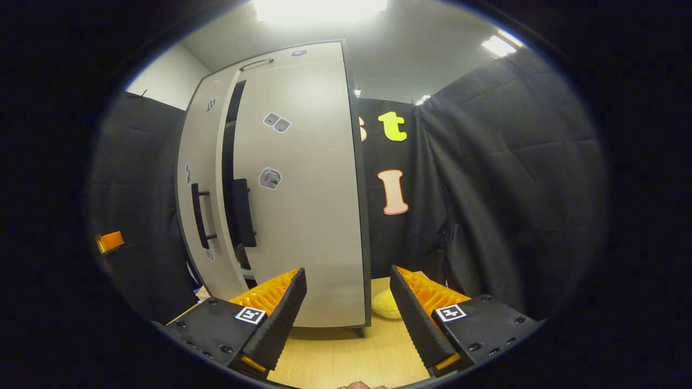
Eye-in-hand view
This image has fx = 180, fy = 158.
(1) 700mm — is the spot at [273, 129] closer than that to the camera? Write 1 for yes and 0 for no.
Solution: 1
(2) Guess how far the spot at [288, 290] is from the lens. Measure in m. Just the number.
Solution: 0.100
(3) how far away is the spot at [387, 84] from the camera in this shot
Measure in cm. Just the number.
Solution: 119.2
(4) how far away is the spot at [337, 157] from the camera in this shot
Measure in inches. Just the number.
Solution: 12.7
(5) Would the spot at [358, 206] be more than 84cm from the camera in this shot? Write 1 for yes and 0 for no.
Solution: 0
